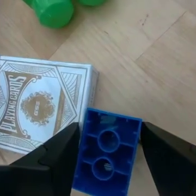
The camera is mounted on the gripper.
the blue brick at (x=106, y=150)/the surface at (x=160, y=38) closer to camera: The blue brick at (x=106, y=150).
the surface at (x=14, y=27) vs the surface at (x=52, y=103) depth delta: 0.031m.
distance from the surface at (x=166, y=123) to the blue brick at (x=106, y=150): 0.045m.
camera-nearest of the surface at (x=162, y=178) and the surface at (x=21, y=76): The surface at (x=162, y=178).
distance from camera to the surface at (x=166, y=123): 0.116m.
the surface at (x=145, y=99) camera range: 0.120m.
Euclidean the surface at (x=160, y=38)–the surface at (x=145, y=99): 0.043m.
